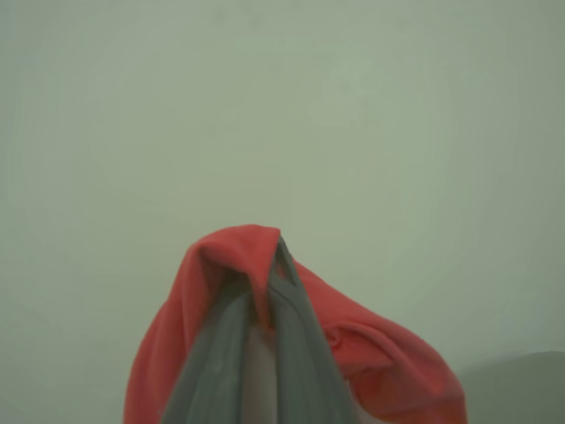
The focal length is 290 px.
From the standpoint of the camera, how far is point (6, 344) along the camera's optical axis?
14.49 inches

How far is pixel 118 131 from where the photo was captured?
0.403 meters

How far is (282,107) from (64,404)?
1.880ft

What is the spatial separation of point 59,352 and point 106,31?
45.9 centimetres

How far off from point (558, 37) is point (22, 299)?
103.3 cm

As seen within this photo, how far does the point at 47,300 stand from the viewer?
0.386 metres

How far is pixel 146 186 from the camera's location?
421 mm

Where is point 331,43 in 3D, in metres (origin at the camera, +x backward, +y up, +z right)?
(-0.469, 0.261, 0.075)

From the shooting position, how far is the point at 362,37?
48.6cm

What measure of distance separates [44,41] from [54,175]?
171mm

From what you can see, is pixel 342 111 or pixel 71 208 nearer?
pixel 71 208

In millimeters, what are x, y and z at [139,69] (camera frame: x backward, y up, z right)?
(-402, 196, -198)

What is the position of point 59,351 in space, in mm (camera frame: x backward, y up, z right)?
(-394, -208, -333)

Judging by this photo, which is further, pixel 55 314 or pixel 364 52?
pixel 364 52

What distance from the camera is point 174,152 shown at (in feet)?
1.406

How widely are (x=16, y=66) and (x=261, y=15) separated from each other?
0.331 metres

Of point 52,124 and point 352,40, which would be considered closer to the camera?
point 52,124

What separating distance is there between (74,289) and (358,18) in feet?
1.972

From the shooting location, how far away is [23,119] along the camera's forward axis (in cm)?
36.4

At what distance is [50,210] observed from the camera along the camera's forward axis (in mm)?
382

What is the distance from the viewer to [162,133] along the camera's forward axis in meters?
0.421
